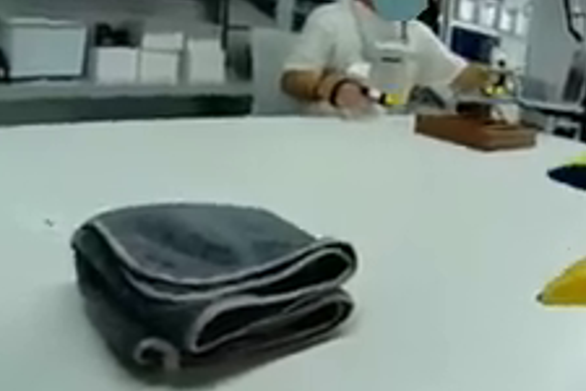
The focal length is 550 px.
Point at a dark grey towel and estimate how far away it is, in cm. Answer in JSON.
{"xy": [191, 285], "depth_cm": 36.7}
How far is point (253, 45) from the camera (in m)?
2.01
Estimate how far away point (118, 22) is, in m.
2.92
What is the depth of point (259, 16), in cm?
341.4
